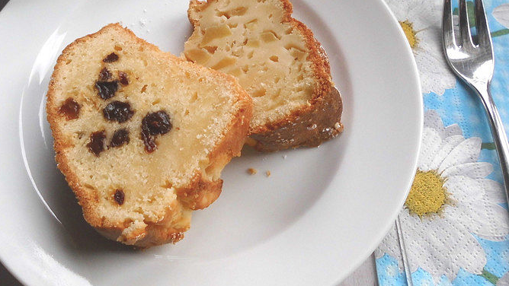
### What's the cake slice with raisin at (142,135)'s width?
7.8 cm

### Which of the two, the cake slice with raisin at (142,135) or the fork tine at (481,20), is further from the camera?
the fork tine

